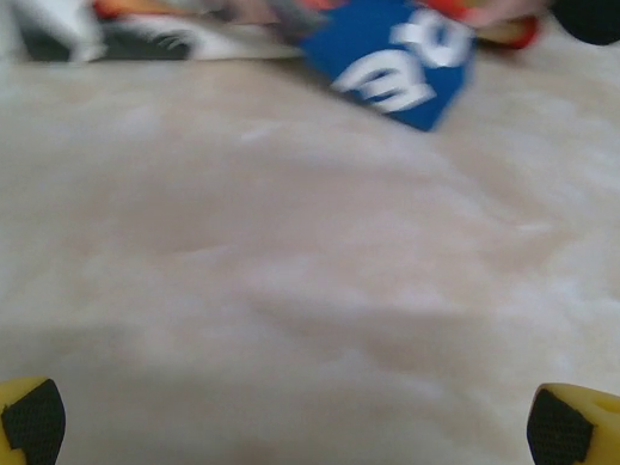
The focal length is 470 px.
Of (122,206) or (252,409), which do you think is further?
(122,206)

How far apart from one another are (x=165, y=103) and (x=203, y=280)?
89 mm

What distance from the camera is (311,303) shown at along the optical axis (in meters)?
0.156

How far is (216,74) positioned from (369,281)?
0.400ft

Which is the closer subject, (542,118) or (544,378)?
(544,378)

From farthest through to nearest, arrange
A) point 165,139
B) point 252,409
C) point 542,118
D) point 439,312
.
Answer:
1. point 542,118
2. point 165,139
3. point 439,312
4. point 252,409

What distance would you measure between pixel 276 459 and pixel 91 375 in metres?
0.058

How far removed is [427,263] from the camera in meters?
0.172

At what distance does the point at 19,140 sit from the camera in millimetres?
177

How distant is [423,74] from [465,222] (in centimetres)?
6.2

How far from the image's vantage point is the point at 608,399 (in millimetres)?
85

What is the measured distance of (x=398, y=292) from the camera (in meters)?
0.163

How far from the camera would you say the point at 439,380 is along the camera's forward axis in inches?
5.78

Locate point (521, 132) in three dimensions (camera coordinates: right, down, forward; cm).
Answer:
(10.0, -4.7, 22.5)

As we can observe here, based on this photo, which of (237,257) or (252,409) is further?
(237,257)

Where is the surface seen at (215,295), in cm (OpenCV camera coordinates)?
(-3.1, 2.1, 15.2)

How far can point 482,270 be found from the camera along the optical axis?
0.571 ft

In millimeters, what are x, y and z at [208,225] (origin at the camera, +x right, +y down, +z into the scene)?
(-36, -3, 167)

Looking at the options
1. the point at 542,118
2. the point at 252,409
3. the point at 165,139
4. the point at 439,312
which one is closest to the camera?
the point at 252,409

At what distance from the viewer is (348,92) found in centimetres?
22.1

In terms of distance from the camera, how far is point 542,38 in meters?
0.279

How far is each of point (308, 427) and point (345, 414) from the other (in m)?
0.012

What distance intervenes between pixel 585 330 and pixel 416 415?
2.84 inches
